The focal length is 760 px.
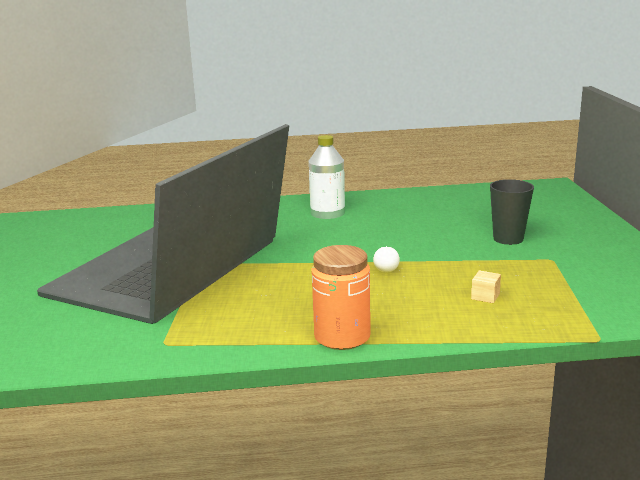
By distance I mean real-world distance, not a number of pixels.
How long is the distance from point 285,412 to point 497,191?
4.423 feet

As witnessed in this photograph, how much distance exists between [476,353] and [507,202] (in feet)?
1.249

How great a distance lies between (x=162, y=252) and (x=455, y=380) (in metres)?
1.703

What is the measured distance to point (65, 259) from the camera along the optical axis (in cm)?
134.4

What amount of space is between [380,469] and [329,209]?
988 mm

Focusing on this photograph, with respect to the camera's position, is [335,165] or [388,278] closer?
[388,278]

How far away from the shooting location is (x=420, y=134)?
5585 mm

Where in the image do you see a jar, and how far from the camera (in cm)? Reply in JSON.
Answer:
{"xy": [341, 297], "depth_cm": 98.5}

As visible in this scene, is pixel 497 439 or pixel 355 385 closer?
pixel 497 439

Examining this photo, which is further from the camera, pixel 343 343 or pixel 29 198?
pixel 29 198

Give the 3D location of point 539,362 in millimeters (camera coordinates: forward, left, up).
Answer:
(1025, -297, -166)

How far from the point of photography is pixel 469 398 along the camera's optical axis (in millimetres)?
2456

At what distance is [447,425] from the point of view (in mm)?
2327

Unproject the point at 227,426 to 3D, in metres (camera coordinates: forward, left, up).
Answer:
(2.360, 0.289, -0.582)

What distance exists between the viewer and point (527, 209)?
4.317 ft

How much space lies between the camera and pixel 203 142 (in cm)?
558.0

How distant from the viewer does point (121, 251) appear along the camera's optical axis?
1338 millimetres

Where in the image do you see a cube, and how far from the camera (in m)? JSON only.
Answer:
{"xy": [486, 286], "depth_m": 1.126}

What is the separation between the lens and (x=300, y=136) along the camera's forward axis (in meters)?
5.648
